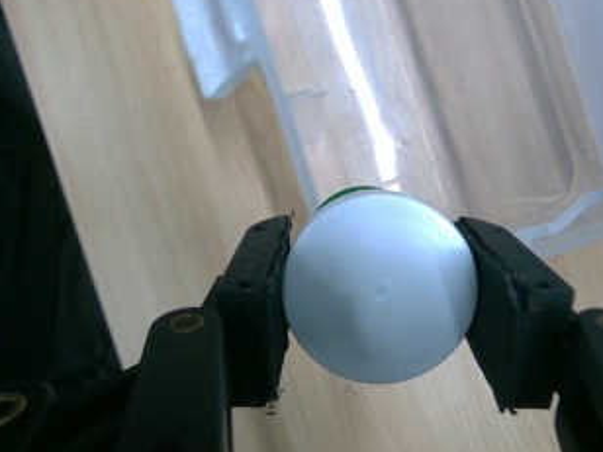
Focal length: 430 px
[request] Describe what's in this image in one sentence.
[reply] A black two-finger gripper holds a round container with a pale grey top over a light wooden surface, next to a clear plastic bin.
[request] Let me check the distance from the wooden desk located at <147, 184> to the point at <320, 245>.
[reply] My estimate is 22.7 centimetres.
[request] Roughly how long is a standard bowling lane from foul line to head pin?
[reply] It's about 18.3 metres (60 feet) from the foul line to the head pin.
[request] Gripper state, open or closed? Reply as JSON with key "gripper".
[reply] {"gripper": "closed"}
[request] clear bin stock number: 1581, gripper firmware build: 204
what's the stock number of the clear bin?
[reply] The clear bin's stock number is 1581.
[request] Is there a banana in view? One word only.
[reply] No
